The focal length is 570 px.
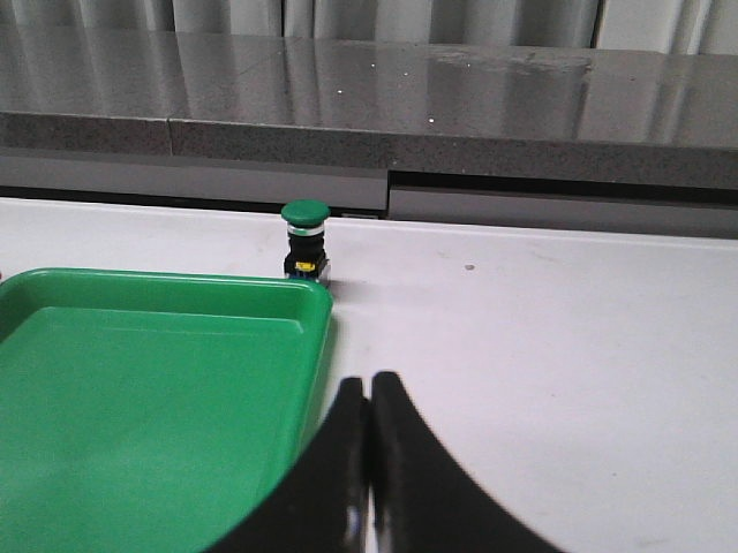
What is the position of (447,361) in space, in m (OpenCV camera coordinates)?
(0.059, 0.070, 0.404)

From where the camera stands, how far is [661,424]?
14.00 inches

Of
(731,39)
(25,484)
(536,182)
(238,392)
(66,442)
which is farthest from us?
(731,39)

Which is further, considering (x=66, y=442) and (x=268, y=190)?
(x=268, y=190)

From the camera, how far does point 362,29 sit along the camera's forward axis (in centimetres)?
113.5

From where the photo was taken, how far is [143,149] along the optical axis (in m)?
0.589

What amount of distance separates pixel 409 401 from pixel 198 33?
3.556ft

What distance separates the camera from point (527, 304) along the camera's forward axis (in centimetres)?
47.0

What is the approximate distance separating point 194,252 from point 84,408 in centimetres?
20.7

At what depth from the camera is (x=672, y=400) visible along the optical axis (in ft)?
1.229

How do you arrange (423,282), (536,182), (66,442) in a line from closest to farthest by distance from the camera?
1. (66,442)
2. (423,282)
3. (536,182)

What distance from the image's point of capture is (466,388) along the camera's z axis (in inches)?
14.94

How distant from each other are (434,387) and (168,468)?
0.170 meters

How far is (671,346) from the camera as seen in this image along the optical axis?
426 mm

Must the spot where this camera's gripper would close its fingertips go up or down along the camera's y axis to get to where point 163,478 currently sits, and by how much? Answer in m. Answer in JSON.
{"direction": "down", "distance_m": 0.085}

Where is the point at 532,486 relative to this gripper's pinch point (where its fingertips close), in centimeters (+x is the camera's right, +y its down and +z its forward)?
(8.8, 9.0, 19.6)

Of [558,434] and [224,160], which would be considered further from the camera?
[224,160]

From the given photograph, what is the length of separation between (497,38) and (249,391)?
3.256 ft

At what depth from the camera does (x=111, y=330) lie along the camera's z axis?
425 millimetres

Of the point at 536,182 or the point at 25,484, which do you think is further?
the point at 536,182

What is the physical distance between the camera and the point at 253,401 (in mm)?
364

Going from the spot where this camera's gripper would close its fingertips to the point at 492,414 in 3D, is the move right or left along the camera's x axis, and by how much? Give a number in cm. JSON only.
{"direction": "right", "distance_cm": 7.8}

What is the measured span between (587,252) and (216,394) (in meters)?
0.372

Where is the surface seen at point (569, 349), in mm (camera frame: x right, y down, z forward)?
(150, 64, 419)

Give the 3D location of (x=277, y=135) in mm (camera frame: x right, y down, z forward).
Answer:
(-88, -128, 567)

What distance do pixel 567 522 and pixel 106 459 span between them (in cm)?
25.1

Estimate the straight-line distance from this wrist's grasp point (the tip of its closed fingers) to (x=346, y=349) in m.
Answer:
0.299
